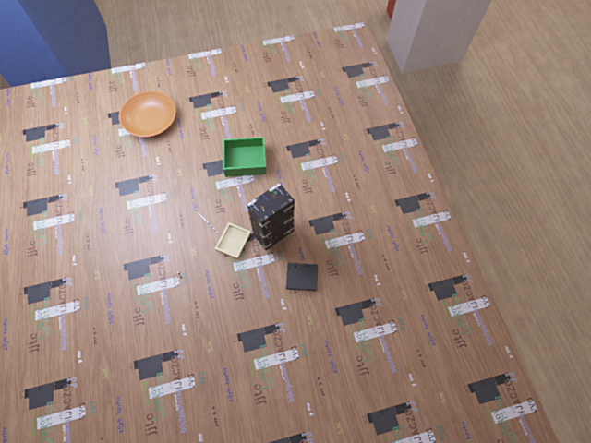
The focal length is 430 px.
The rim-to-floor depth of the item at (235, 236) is 0.3 inches.
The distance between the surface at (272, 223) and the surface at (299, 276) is 5.7 inches.
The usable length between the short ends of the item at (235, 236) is 2.4 inches.
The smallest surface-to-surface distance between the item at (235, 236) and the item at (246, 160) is 5.0 inches.
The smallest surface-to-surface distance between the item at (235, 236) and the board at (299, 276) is 4.2 inches.
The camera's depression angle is 66 degrees.
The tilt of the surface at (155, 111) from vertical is 88 degrees.
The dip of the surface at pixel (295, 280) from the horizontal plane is 0 degrees.
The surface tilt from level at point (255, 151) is 0 degrees.
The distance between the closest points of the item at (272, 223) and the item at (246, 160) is 4.6 inches.
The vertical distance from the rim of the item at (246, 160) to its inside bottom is 1.3 inches.
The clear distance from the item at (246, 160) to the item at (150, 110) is 5.7 inches.
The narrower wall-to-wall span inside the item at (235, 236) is 1.9 inches.
